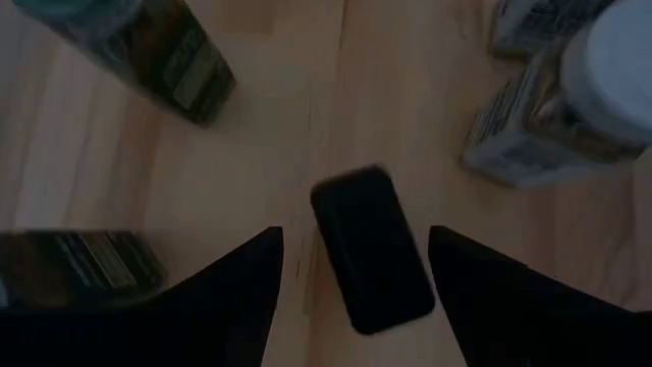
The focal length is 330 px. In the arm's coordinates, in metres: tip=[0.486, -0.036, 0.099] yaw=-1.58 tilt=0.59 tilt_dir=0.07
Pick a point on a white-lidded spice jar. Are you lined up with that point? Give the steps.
White-lidded spice jar: at (562, 125)
Going straight down, the gripper lands at: (358, 245)
Offset right in the image ≈ 0.074 m
Offset up in the image ≈ 0.042 m
Image right, in the arm's axes = (cos(yaw), sin(yaw)) = (cos(-1.58), sin(-1.58)) = (-0.009, -1.000)
Image up, in the arm's axes = (-sin(yaw), cos(yaw)) = (1.000, -0.009)
Move = offset right × image right + offset up × image up = 0.074 × (-0.009, -1.000) + 0.042 × (1.000, -0.009) = (0.041, -0.074) m
Target = tip + move = (0.486, -0.036) + (0.041, -0.074) = (0.527, -0.110) m
Length of the move = √(0.041² + (-0.074)²) = 0.085 m
Lined up (within 0.02 m)? 0.085 ≥ 0.02, so no
